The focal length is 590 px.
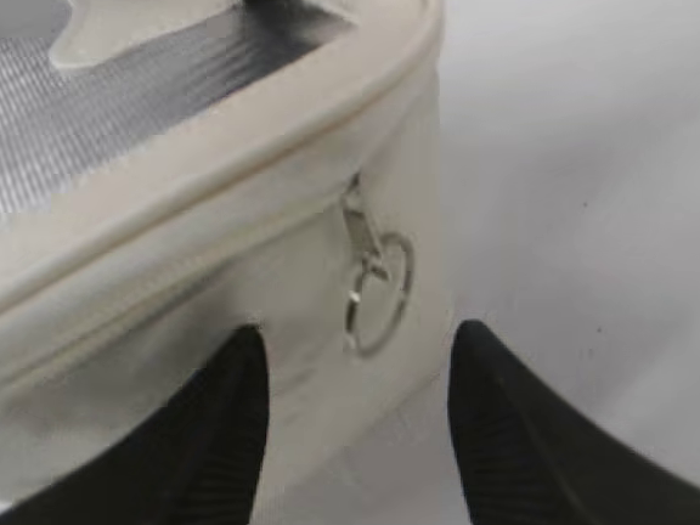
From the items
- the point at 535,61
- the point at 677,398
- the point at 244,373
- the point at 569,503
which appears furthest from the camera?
the point at 535,61

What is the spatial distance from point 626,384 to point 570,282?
0.038 metres

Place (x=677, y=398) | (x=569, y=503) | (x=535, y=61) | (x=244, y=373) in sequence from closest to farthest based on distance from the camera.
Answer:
(x=569, y=503) < (x=244, y=373) < (x=677, y=398) < (x=535, y=61)

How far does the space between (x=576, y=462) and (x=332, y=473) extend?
0.136 meters

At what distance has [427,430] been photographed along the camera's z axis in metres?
0.196

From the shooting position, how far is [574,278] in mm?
208

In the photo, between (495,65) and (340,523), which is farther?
(495,65)

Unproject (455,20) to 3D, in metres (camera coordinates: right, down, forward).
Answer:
(0.049, -0.113, 0.276)

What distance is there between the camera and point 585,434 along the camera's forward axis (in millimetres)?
79

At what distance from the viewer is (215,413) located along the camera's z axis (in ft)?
0.286

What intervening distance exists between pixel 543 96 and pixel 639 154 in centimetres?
4.6

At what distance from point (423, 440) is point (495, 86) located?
151 millimetres

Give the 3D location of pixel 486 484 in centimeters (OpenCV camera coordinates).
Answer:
(2.2, 3.5, 9.6)

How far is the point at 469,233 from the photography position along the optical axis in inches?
8.87

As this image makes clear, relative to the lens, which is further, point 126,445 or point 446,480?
point 446,480

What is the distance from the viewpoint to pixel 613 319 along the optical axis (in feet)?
0.653

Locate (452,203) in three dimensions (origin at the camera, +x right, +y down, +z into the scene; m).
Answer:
(0.040, -0.023, 0.233)

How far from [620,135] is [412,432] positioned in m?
0.139

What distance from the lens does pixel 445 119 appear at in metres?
0.252

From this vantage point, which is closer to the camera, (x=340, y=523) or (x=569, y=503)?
(x=569, y=503)

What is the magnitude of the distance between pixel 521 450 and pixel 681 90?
8.26 inches

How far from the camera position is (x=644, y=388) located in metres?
0.187

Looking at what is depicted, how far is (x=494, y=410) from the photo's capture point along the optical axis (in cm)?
9.0
